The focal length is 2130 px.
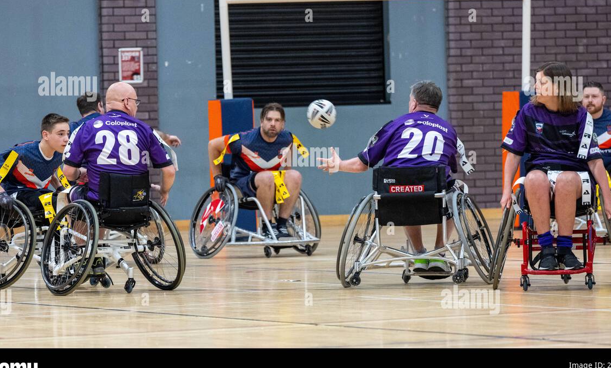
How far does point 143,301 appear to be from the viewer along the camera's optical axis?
1045cm

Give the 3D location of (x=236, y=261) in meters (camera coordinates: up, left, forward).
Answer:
(-0.58, 0.51, 15.95)

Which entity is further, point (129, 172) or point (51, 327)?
point (129, 172)

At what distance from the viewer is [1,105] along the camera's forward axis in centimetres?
2229

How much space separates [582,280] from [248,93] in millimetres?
11928

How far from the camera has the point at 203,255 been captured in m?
16.0

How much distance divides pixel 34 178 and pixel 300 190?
4.02 meters

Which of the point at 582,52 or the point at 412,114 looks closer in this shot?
the point at 412,114

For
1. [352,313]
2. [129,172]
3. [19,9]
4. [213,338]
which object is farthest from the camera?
[19,9]

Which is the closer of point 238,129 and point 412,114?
point 412,114

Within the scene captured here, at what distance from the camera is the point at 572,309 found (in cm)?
904

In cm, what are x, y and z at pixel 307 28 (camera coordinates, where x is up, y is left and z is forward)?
(170, -2, 2333)

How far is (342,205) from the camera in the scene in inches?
935

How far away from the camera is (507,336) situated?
753 cm

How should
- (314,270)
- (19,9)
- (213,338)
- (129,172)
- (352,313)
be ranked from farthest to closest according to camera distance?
(19,9), (314,270), (129,172), (352,313), (213,338)

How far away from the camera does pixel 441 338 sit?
753 cm

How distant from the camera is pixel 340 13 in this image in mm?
23374

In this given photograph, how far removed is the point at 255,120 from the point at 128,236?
12146 mm

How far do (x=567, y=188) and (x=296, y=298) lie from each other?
1446mm

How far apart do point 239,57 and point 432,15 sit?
2.23m

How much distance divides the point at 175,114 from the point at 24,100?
168cm

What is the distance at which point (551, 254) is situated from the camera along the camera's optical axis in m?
10.4

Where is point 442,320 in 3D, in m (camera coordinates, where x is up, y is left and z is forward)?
(-0.55, -0.55, 8.55)
